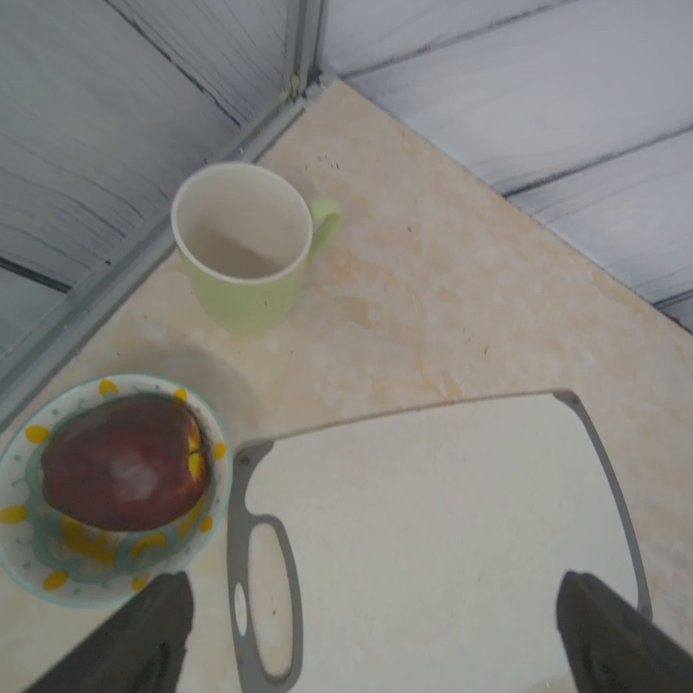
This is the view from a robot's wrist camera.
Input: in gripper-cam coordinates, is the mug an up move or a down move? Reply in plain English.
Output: Go up.
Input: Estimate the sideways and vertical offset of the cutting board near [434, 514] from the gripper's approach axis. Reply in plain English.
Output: Move 6.1cm right and 16.2cm down.
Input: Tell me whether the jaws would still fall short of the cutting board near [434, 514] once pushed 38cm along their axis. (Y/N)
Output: N
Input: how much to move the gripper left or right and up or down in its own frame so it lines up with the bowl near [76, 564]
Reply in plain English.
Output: Go 15.0cm left and 10.3cm down.
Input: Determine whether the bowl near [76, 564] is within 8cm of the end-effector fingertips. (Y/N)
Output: N
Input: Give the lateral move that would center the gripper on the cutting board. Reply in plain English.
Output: About 6.1cm right.
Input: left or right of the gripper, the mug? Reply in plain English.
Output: Going by the photo, left.
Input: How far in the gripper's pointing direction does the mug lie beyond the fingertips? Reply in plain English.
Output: 23.2cm.
